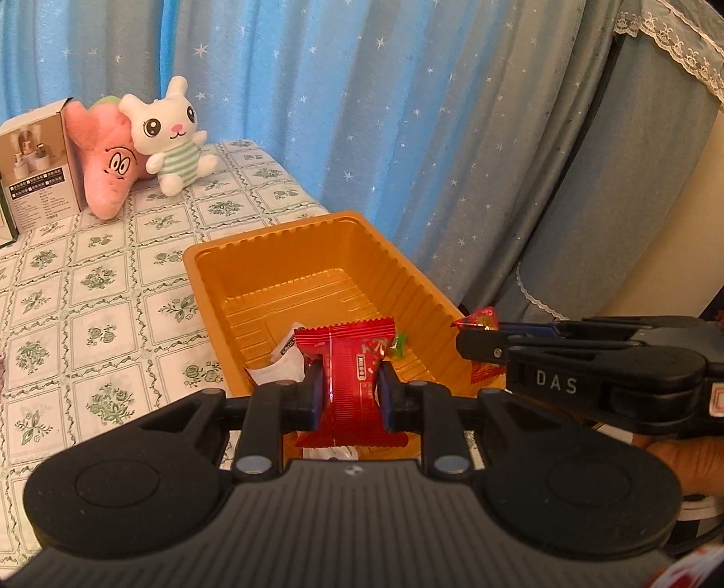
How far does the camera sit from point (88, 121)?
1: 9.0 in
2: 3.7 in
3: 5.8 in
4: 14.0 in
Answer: 4
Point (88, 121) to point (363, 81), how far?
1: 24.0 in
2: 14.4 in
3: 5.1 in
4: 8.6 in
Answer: 1
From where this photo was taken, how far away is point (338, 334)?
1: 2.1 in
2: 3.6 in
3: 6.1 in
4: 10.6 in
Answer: 3
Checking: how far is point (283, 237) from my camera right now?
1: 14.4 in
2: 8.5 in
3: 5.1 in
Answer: 1
